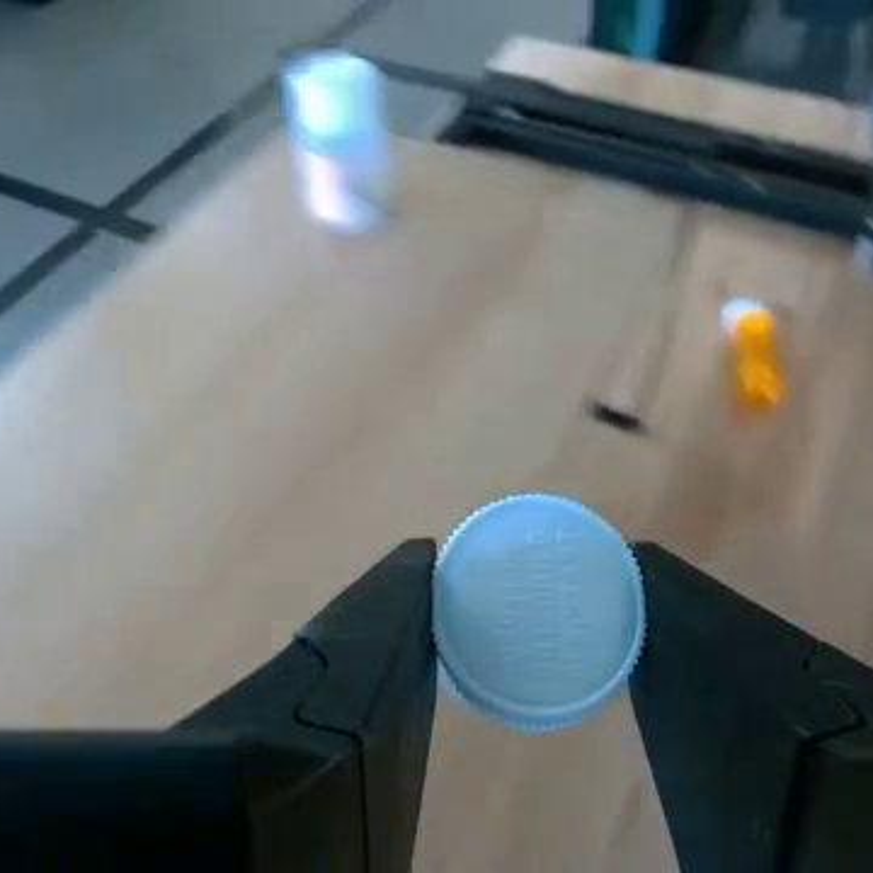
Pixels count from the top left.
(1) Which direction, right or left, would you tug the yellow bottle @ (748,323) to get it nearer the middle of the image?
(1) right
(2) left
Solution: (2)
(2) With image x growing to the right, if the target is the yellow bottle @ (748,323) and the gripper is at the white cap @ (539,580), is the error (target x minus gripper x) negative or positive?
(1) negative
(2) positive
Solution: (2)
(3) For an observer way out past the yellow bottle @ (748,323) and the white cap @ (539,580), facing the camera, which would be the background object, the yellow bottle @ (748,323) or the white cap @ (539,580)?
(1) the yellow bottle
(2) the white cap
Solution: (2)
